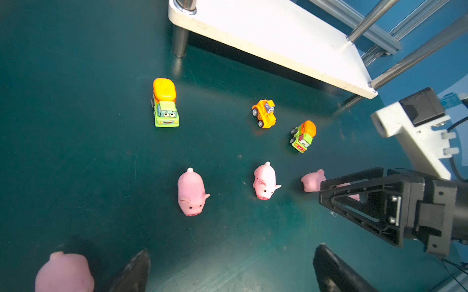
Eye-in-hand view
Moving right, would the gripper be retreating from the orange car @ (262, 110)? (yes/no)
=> No
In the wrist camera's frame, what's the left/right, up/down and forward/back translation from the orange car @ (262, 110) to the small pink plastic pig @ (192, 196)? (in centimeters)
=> 9.5 cm to the left, 11.6 cm down, 10.0 cm back
